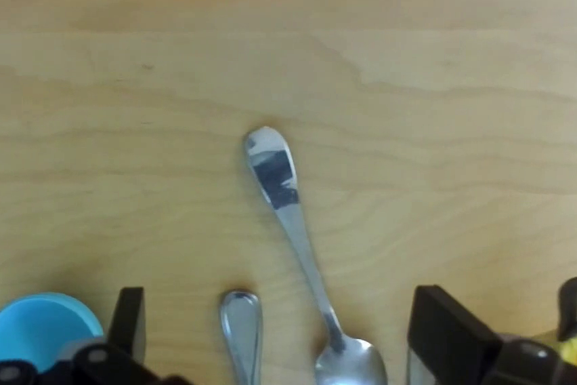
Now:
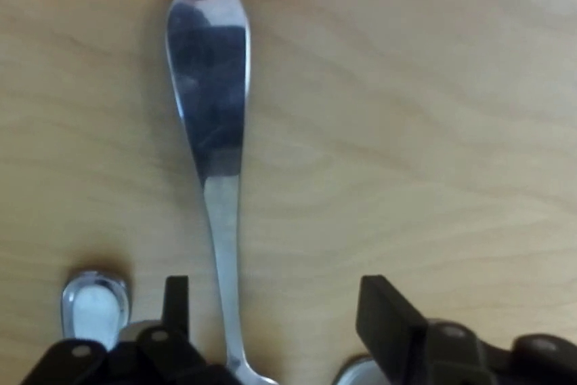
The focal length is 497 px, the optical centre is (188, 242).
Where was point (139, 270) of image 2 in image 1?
[260, 286]
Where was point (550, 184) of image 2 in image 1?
[489, 175]
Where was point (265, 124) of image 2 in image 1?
[308, 185]
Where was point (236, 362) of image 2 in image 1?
[336, 337]
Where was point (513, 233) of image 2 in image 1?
[481, 209]
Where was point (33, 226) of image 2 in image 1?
[197, 273]
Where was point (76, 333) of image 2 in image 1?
[232, 335]
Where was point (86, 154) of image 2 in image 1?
[218, 225]
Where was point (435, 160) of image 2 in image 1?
[411, 179]
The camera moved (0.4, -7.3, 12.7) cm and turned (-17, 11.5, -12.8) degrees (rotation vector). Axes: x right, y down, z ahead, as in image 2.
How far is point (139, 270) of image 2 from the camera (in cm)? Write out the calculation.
Same point in image 1: (260, 286)
Lens distortion: small
Corrected for the turn = (260, 286) rotated by (17, -11.5, 12.8) degrees = (165, 142)
Shift in y = 142 - 270 = -128 px
Pixels from centre = 142 - 242 = -100 px
Depth = (focal length × move down - pixels from centre × move ahead) / shift = (497 × (-7.3) - (-100) × 12.7) / (-128) = (-3628.1 - (-1270)) / (-128) = -2358.1 / (-128) = 18.4 cm
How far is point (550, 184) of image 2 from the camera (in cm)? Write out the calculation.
Same point in image 1: (489, 175)
Lens distortion: small
Corrected for the turn = (489, 175) rotated by (17, -11.5, 12.8) degrees = (403, 88)
Shift in x = 403 - 550 = -147 px
Pixels from centre = 403 - 188 = 215 px
Depth = (focal length × move right - pixels from centre × move ahead) / shift = (497 × 0.4 - 215 × 12.7) / (-147) = (198.8 - 2730.5) / (-147) = -2531.7 / (-147) = 17.2 cm
